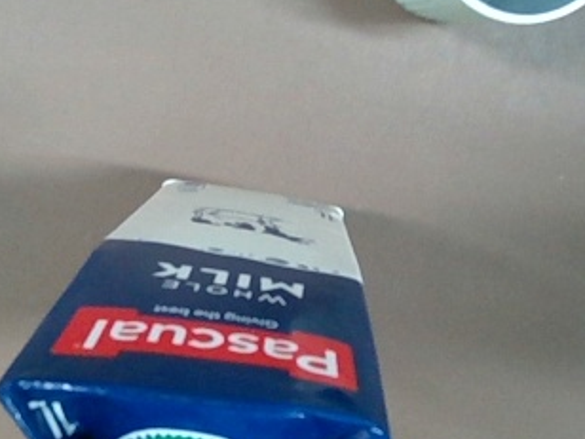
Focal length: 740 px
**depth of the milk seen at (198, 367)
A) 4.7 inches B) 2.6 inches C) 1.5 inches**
A

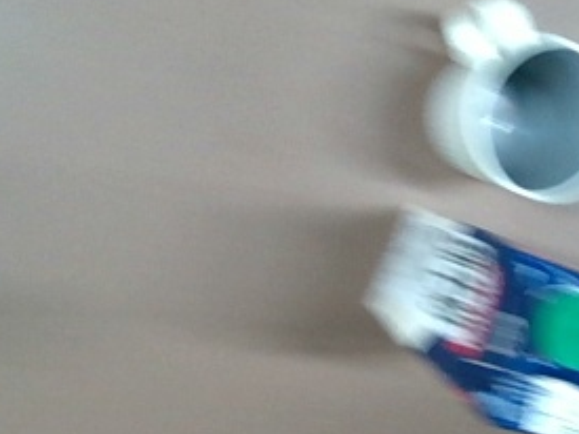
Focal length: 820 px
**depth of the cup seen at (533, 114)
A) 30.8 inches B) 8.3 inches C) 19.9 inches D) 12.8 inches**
C

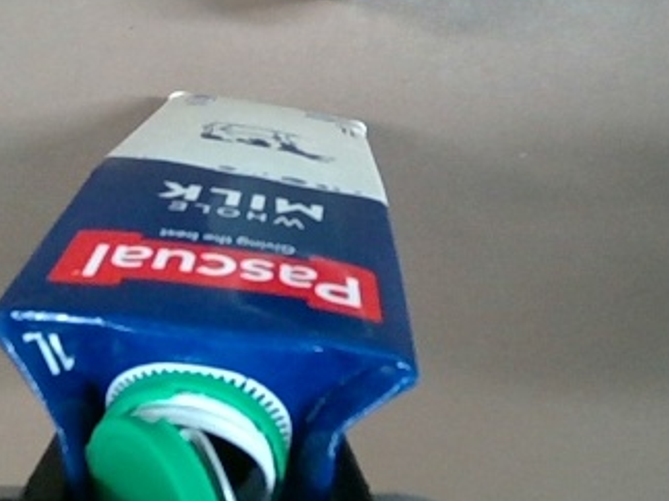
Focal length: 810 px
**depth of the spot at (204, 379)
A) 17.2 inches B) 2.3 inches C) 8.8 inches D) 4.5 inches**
D

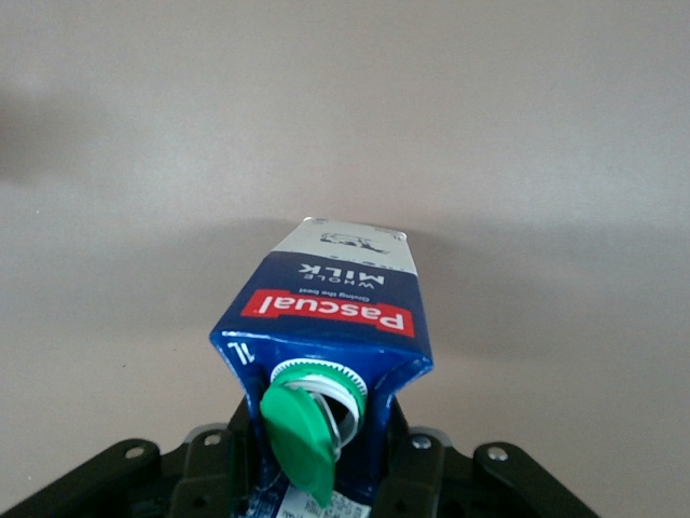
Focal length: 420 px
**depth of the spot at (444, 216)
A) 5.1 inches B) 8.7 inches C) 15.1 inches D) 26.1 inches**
C

